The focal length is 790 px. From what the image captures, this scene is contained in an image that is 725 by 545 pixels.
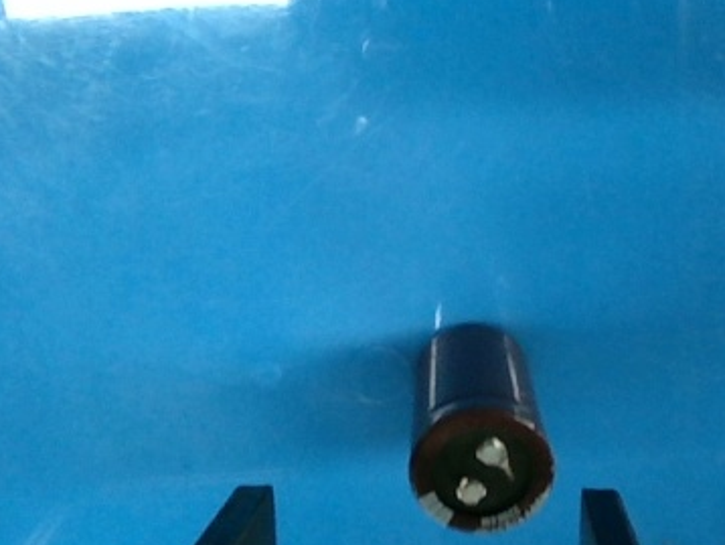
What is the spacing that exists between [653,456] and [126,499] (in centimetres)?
14.3

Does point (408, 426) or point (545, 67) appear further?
point (408, 426)

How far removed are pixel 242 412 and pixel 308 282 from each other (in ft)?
0.134

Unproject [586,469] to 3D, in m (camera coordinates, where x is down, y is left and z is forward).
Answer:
(0.054, -0.061, 0.209)

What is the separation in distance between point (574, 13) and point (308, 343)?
0.103 meters

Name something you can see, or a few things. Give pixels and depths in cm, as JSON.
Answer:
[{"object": "capacitor", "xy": [480, 430], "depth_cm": 15.4}]

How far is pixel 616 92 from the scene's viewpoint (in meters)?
0.176

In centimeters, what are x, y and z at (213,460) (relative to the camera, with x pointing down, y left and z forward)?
(5.0, 3.9, 21.8)

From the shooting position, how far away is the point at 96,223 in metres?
0.199

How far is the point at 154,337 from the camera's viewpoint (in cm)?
20.8

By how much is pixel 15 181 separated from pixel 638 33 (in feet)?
0.493

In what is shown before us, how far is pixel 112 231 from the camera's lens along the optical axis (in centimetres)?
19.9

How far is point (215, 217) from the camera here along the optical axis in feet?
0.642

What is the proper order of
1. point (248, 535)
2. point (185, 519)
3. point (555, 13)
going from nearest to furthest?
point (248, 535), point (555, 13), point (185, 519)

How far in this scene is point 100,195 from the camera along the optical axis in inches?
7.74

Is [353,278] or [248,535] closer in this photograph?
[248,535]

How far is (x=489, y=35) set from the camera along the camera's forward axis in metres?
0.175

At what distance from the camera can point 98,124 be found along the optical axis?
19.1 cm
